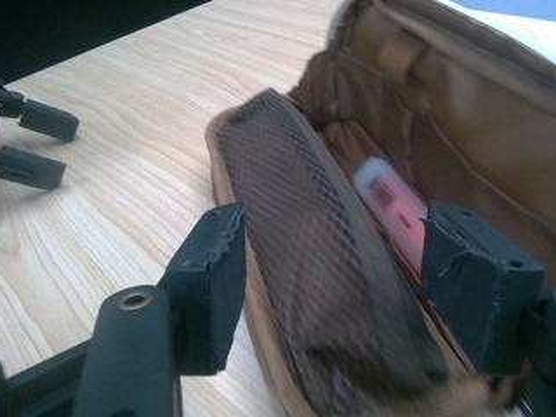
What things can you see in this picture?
There is an open brown pouch with a mesh pocket, a pink and white item inside it, a light wooden table, and dark gripper parts.
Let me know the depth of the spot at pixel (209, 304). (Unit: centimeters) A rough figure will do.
7 cm
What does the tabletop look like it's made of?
Light wood or wood laminate
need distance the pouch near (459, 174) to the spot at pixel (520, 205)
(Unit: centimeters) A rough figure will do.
3 cm
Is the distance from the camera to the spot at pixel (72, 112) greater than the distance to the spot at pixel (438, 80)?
yes
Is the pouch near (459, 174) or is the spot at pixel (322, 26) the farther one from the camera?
the spot at pixel (322, 26)
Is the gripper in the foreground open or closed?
The gripper is open, with its two dark fingers spread apart.
